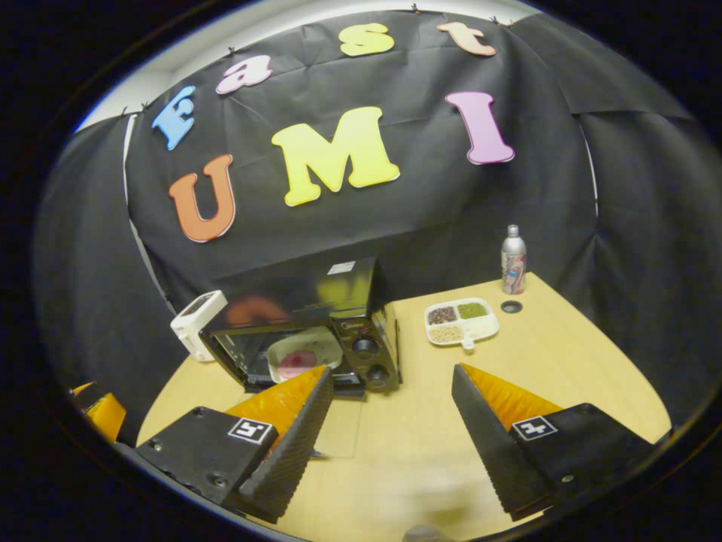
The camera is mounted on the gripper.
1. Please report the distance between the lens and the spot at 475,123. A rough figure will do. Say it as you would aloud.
Fifty centimetres
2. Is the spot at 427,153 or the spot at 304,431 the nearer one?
The spot at 304,431
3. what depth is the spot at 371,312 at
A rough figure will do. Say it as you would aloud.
Thirty-two centimetres
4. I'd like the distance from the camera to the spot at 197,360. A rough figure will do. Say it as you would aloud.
Sixty centimetres
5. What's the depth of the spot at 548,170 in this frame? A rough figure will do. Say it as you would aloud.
Fifty-one centimetres
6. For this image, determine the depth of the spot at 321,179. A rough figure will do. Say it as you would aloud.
Sixty-four centimetres
